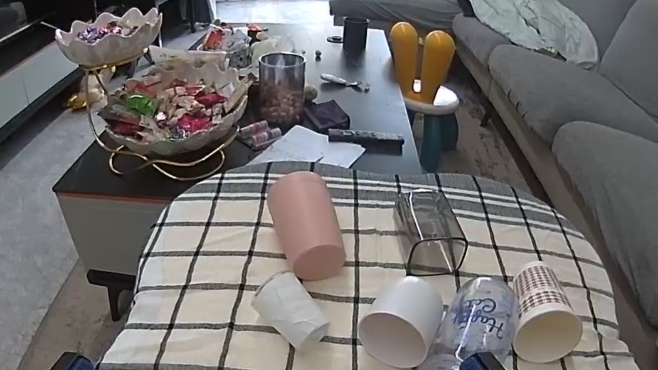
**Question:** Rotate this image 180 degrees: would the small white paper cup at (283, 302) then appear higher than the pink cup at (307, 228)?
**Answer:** yes

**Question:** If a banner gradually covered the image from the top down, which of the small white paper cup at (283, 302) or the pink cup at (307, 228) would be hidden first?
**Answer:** the pink cup

